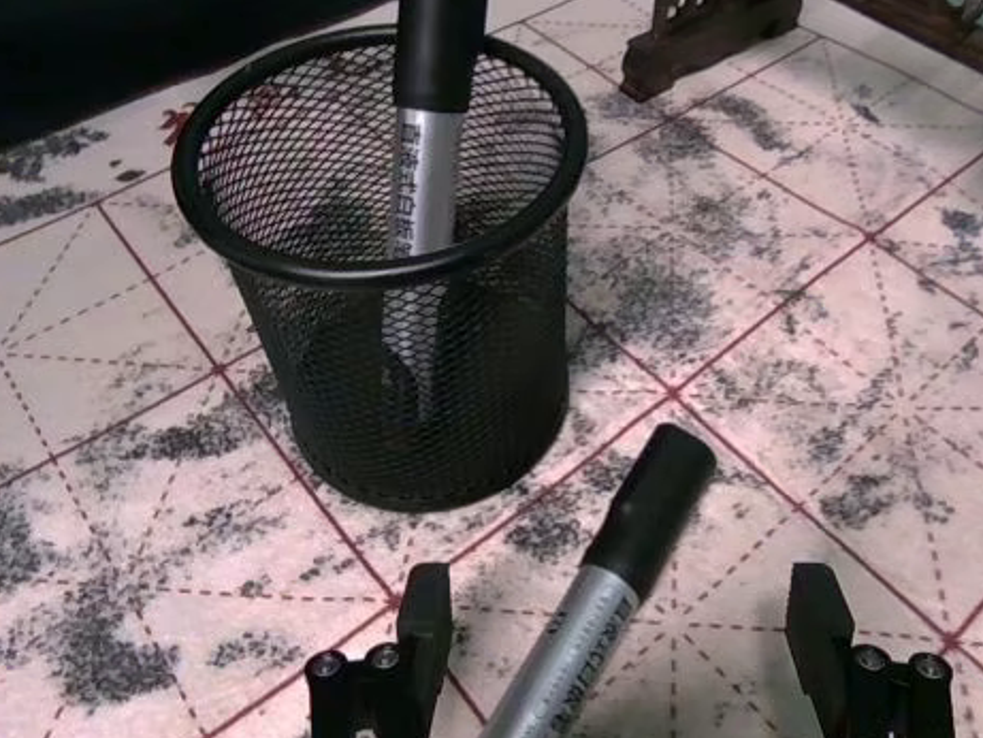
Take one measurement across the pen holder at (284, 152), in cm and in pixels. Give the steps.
True size ≈ 12.4 cm
Edge pixels: (353, 498), (389, 28)
Size in pixels = √((389 − 353)² + (498 − 28)²) = 471 px
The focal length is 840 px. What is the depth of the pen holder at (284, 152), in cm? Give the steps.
Distance = focal length × true size ÷ size in pixels = 840 × 12.4 ÷ 471 = 22.1 cm
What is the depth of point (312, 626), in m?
0.206
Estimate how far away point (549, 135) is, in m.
0.203
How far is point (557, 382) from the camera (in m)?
0.234
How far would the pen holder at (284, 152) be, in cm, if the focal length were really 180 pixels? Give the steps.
Distance = focal length × true size ÷ size in pixels = 180 × 12.4 ÷ 471 = 4.7 cm
